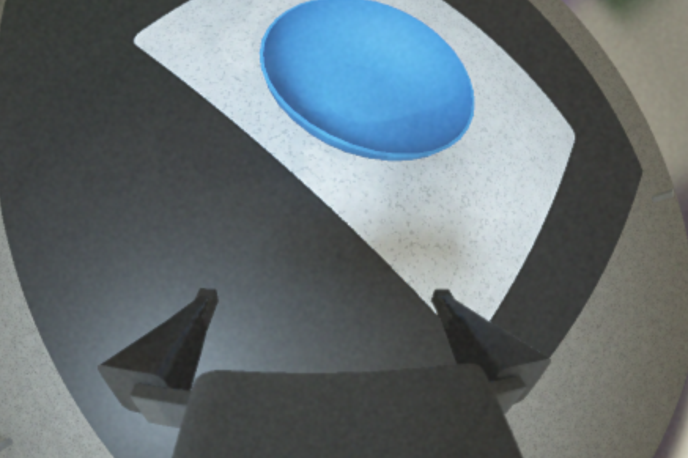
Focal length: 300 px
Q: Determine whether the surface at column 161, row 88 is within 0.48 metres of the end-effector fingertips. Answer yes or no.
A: Yes.
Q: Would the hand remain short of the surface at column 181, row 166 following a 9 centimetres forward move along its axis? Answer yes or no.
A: Yes.
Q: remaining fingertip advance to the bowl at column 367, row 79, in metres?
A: 0.213
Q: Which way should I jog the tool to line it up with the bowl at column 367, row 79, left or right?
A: right
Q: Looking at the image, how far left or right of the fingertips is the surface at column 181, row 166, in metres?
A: left 0.119
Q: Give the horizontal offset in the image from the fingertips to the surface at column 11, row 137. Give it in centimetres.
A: left 38.2
